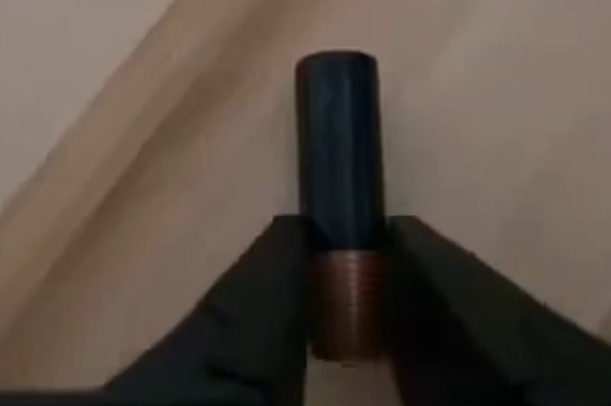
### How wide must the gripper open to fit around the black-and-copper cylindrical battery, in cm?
1.3 cm

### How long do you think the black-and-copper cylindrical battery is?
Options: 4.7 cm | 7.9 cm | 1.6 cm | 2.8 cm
4.7 cm

